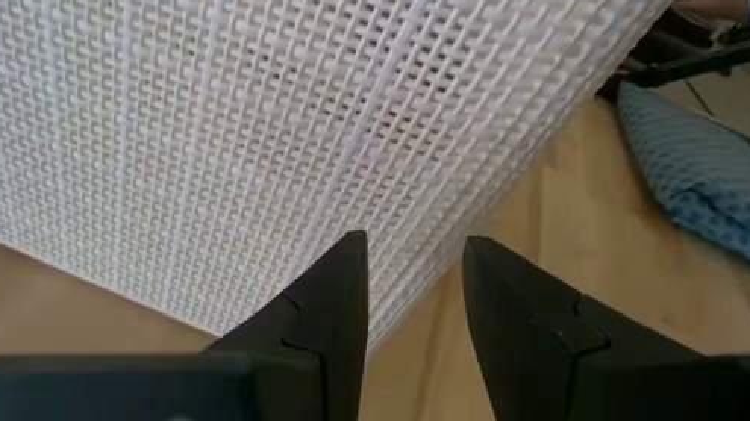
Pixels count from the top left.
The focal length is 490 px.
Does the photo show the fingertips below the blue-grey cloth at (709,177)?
Yes.
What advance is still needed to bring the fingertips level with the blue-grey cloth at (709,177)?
~12.4 inches.
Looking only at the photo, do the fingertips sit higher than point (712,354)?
Yes.
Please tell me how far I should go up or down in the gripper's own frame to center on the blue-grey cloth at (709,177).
Down: 4.1 inches.
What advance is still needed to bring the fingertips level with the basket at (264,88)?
~1.2 inches.
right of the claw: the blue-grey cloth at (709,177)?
Yes.
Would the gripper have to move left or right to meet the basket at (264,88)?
Left.
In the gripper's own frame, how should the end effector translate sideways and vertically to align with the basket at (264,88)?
Left: 1.5 inches; up: 1.2 inches.
